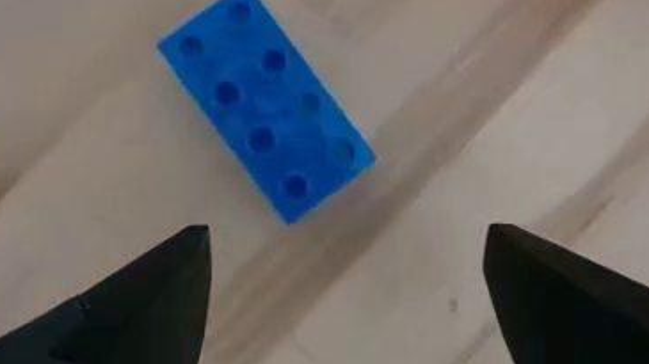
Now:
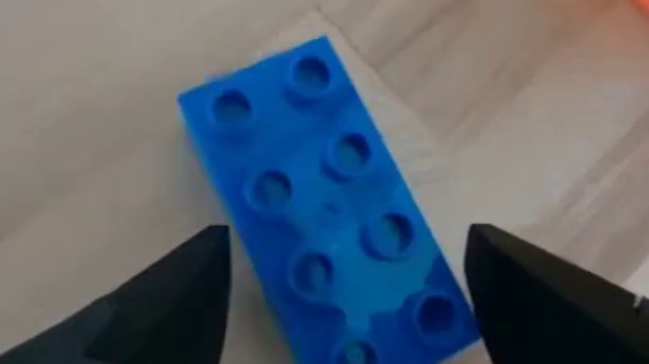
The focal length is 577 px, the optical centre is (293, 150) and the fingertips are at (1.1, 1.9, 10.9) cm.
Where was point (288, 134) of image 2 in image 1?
[230, 57]
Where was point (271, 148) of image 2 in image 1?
[220, 68]
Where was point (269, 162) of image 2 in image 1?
[221, 77]
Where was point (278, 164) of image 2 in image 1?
[226, 77]
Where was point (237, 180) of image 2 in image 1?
[203, 92]
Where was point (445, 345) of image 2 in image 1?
[351, 168]
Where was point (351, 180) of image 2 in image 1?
[277, 79]
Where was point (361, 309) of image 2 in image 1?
[294, 156]
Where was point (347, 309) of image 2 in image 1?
[285, 157]
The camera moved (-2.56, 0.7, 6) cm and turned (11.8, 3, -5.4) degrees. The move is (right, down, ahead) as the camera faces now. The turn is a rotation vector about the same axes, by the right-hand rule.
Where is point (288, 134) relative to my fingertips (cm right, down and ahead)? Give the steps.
Match in image 1: (230, 57)
Lens distortion: small
Without the rotation = (230, 57) rotated by (-11.8, -3, 5.4) degrees = (204, 169)
Parallax in x = 204 − 288 = -84 px
Pixels from centre = 204 − 293 = -89 px
Depth = (focal length × move right − pixels from centre × move ahead) / parallax = (577 × (-2.56) − (-89) × 6) / (-84) = (-1477.12 − (-534)) / (-84) = -943.12 / (-84) = 11.2 cm
Right of the camera = (x − centre x) × depth / focal length = (288 − 293) × 11.2 / 577 = -0.1 cm
Down from the camera = (y − centre y) × depth / focal length = (134 − 150) × 11.2 / 577 = -0.3 cm
From the fingertips = (right, down, depth) − fingertips = (-0.1, -0.3, 11.2) − (1.1, 1.9, 10.9) = (-1.2, -2.2, 0.3) cm
If I closed now, would that point be between the fingertips? no
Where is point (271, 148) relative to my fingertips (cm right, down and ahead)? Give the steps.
Match in image 1: (220, 68)
Lens distortion: small
Without the rotation = (220, 68) rotated by (-11.8, -3, 5.4) degrees = (192, 179)
Parallax in x = 192 − 271 = -79 px
Pixels from centre = 192 − 293 = -101 px
Depth = (focal length × move right − pixels from centre × move ahead) / parallax = (577 × (-2.56) − (-101) × 6) / (-79) = (-1477.12 − (-606)) / (-79) = -871.12 / (-79) = 11.0 cm
Right of the camera = (x − centre x) × depth / focal length = (271 − 293) × 11.0 / 577 = -0.4 cm
Down from the camera = (y − centre y) × depth / focal length = (148 − 150) × 11.0 / 577 = 0.0 cm
From the fingertips = (right, down, depth) − fingertips = (-0.4, 0.0, 11.0) − (1.1, 1.9, 10.9) = (-1.5, -1.9, 0.1) cm
If I closed now, would that point be between the fingertips? maybe
